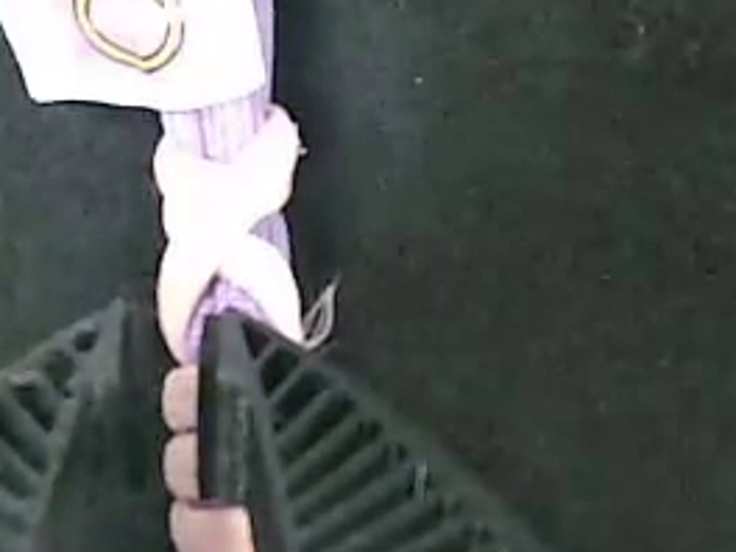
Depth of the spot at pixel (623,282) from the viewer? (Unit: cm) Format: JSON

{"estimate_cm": 15.0}

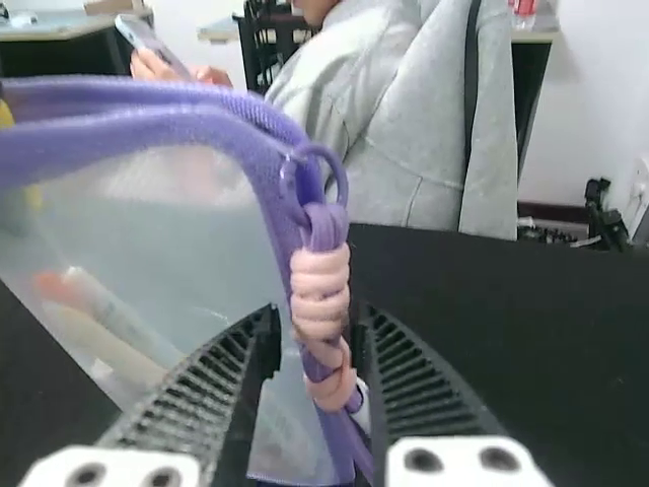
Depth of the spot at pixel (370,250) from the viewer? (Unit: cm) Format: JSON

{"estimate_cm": 41.6}

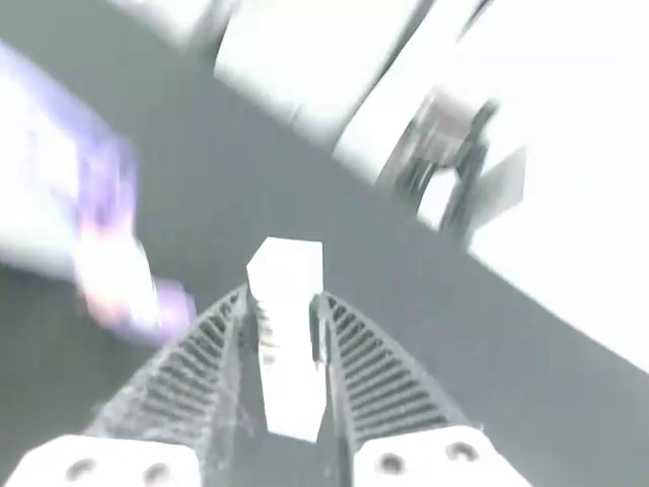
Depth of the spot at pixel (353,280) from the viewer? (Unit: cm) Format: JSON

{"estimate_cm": 39.6}

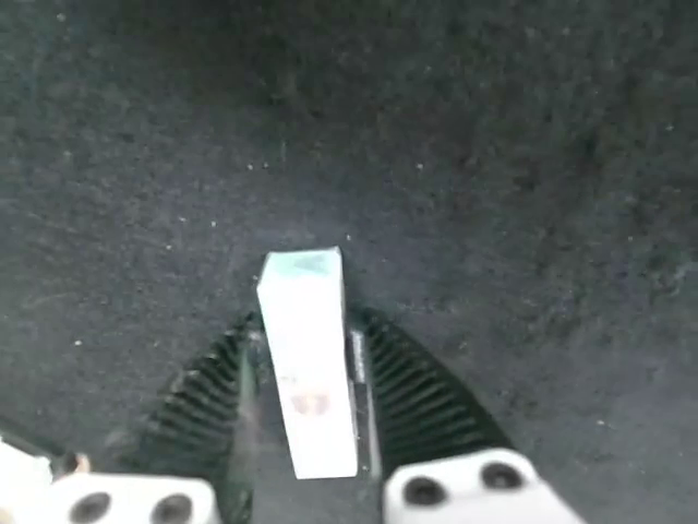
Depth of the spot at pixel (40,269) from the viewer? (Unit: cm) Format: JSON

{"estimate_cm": 11.7}

